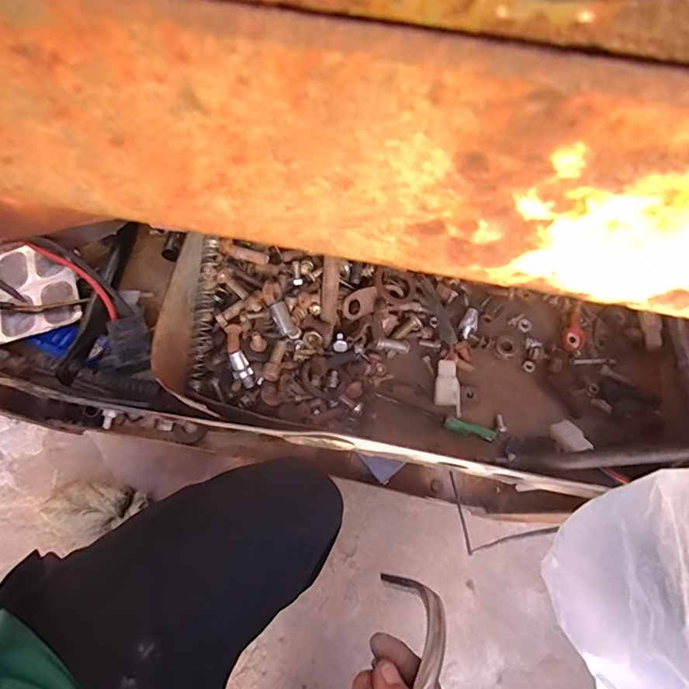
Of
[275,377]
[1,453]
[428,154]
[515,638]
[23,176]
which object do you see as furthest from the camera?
[1,453]

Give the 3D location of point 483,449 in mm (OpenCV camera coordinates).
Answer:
(95, 72, 319)

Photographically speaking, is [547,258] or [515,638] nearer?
[547,258]

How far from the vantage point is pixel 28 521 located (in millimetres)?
734

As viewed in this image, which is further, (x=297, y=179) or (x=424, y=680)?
(x=424, y=680)

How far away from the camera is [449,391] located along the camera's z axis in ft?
1.048

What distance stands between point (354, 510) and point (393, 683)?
1.459 feet

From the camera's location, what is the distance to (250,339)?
12.71 inches

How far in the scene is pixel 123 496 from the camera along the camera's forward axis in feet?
2.314

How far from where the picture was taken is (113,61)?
0.161ft

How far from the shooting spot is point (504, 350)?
34.6 centimetres

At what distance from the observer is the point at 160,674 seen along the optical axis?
1.310 feet

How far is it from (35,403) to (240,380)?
44.3cm

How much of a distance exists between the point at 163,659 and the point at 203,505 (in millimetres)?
144

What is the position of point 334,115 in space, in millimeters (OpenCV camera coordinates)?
(-1, -25, 50)

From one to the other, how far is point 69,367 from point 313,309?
167 mm

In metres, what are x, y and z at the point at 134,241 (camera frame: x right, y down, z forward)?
(-0.169, -0.083, 0.378)

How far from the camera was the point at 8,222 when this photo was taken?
9.58 inches

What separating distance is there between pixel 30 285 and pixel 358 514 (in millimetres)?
558

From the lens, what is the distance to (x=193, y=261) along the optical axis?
0.303 meters

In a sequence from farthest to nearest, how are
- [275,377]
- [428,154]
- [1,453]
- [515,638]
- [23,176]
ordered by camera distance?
[1,453] > [515,638] > [275,377] > [23,176] > [428,154]
